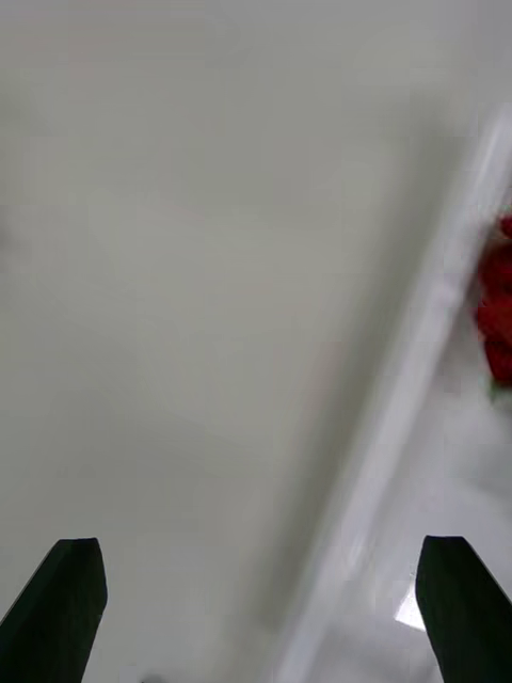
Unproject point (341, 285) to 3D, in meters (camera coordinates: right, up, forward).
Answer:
(0.046, 0.029, 0.211)

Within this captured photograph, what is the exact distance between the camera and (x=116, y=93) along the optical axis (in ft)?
0.754

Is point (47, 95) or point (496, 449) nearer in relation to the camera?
point (496, 449)

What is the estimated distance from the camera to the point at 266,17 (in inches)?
8.08

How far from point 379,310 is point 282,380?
2.42 inches

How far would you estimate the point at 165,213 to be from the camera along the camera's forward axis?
0.230 meters

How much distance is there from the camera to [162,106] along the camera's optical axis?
0.735 ft

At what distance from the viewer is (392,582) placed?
0.720 ft

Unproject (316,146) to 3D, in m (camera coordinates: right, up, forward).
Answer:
(0.032, 0.097, 0.206)

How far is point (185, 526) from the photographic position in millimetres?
249

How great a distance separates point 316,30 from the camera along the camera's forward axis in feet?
0.657

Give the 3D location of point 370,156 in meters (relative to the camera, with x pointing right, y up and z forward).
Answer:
(0.058, 0.090, 0.200)

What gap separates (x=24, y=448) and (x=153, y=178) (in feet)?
0.626

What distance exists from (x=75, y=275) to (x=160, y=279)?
0.184 feet

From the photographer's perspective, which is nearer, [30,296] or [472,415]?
[472,415]

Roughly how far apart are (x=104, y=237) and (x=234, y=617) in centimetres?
23.6

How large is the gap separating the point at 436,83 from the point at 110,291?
0.646 feet

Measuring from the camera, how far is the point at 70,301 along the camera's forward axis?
252 mm

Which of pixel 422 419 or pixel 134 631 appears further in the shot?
pixel 134 631

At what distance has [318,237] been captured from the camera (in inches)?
8.30

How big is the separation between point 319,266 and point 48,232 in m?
0.163
